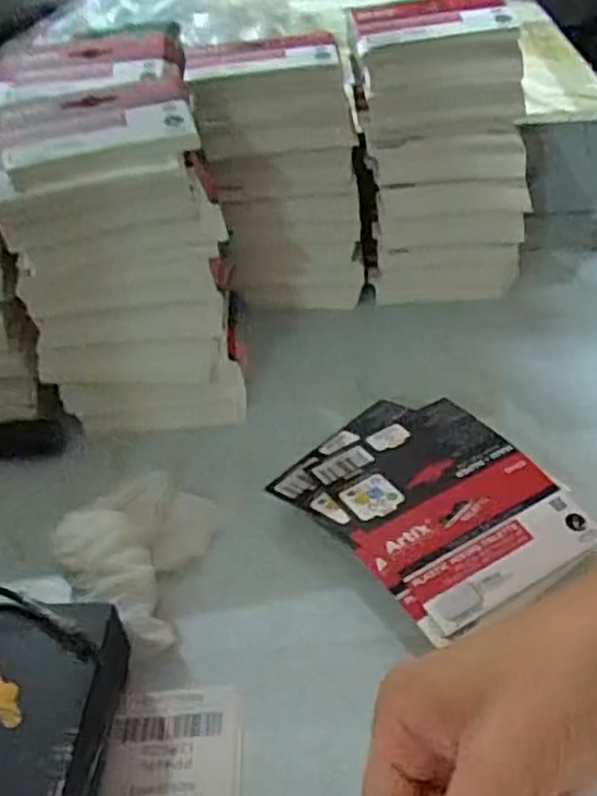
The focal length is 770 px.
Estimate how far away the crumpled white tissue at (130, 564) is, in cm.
40.0
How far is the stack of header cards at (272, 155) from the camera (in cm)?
55.8
